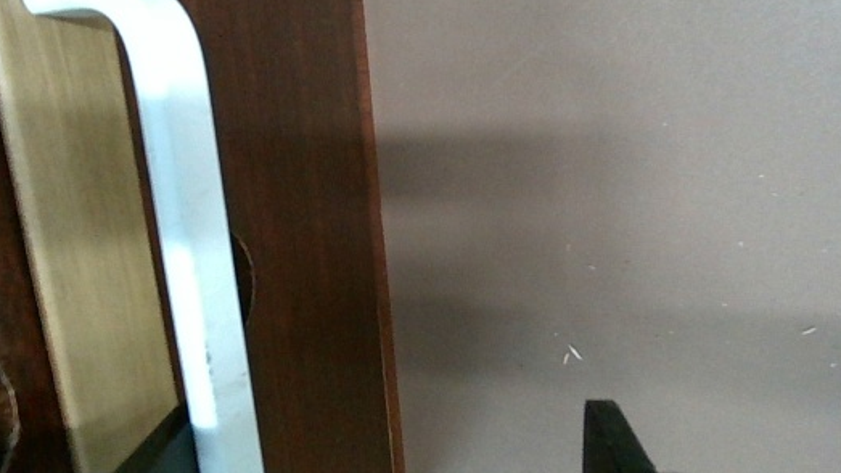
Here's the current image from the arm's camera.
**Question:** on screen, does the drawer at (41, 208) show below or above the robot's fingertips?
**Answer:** above

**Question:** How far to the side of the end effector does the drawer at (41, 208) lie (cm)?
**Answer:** 7 cm to the left

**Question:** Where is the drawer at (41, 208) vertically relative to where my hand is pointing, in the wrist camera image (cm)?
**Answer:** 6 cm up

